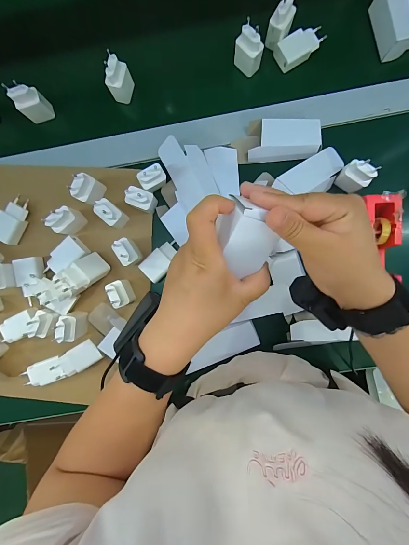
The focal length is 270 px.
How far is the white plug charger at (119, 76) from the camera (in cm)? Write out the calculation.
Endpoints: (107, 49), (130, 103)
Physical size ≈ 9.2 cm
Apparent size = √((130 − 107)² + (103 − 49)²) = 59 px
Distance from the camera = focal length × physical size / apparent size = 270 × 9.2 / 59 = 42.1 cm
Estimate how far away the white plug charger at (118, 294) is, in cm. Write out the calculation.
Endpoints: (114, 280), (125, 305)
Physical size ≈ 4.2 cm
Apparent size = √((125 − 114)² + (305 − 280)²) = 27 px
Distance from the camera = focal length × physical size / apparent size = 270 × 4.2 / 27 = 42.0 cm
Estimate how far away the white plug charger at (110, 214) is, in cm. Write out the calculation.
Endpoints: (95, 201), (124, 225)
Physical size ≈ 5.8 cm
Apparent size = √((124 − 95)² + (225 − 201)²) = 38 px
Distance from the camera = focal length × physical size / apparent size = 270 × 5.8 / 38 = 41.2 cm
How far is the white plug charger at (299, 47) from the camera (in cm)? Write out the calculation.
Endpoints: (278, 66), (326, 35)
Physical size ≈ 9.2 cm
Apparent size = √((326 − 278)² + (66 − 35)²) = 57 px
Distance from the camera = focal length × physical size / apparent size = 270 × 9.2 / 57 = 43.6 cm
